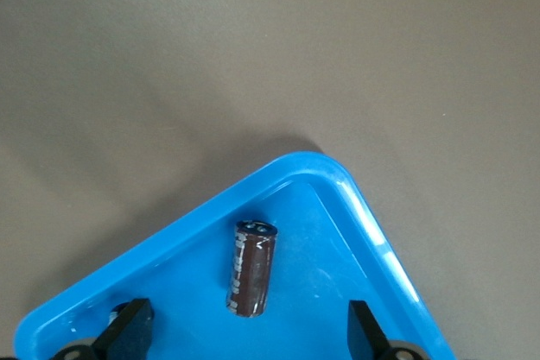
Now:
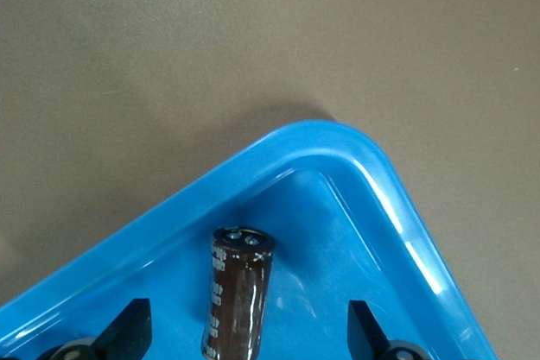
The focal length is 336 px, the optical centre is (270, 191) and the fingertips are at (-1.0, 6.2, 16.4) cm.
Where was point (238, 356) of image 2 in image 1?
[251, 307]
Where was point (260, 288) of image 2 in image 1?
[267, 261]
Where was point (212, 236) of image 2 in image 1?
[236, 226]
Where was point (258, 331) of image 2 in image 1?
[266, 289]
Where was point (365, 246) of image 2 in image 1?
[340, 234]
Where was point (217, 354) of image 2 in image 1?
[238, 305]
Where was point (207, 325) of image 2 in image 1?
[231, 285]
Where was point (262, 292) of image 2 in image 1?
[268, 263]
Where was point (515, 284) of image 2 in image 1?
[448, 265]
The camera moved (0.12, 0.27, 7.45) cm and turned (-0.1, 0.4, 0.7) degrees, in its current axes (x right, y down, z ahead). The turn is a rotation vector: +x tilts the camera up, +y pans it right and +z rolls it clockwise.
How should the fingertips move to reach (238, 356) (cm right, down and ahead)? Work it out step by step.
In image 1: (251, 307)
Lens distortion: small
Without the rotation = (251, 307) rotated by (0.1, -0.4, -0.7) degrees = (250, 307)
Parallax in y = 307 - 356 = -49 px
Pixels from centre = 307 - 191 = 116 px
Depth = (focal length * move down - pixels from centre * move ahead) / parallax = (336 * 0.27 - 116 * 7.45) / (-49) = (90.72 - 864.2) / (-49) = -773.48 / (-49) = 15.8 cm
Right of the camera = (x - centre x) * depth / focal length = (238 - 270) * 15.8 / 336 = -1.5 cm
Down from the camera = (y - centre y) * depth / focal length = (356 - 191) * 15.8 / 336 = 7.8 cm
From the fingertips = (right, down, depth) - fingertips = (-1.5, 7.8, 15.8) - (-1.0, 6.2, 16.4) = (-0.5, 1.6, -0.6) cm
Would closing now pinch that exact spot? maybe
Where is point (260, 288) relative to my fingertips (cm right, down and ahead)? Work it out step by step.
In image 1: (267, 261)
Lens distortion: small
Without the rotation = (267, 261) rotated by (0.1, -0.4, -0.7) degrees = (266, 260)
Parallax in y = 260 - 288 = -28 px
Pixels from centre = 260 - 191 = 69 px
Depth = (focal length * move down - pixels from centre * move ahead) / parallax = (336 * 0.27 - 69 * 7.45) / (-28) = (90.72 - 514.05) / (-28) = -423.33 / (-28) = 15.1 cm
Right of the camera = (x - centre x) * depth / focal length = (260 - 270) * 15.1 / 336 = -0.4 cm
Down from the camera = (y - centre y) * depth / focal length = (288 - 191) * 15.1 / 336 = 4.4 cm
From the fingertips = (right, down, depth) - fingertips = (-0.4, 4.4, 15.1) - (-1.0, 6.2, 16.4) = (0.6, -1.8, -1.3) cm
Would closing now pinch that exact spot? no
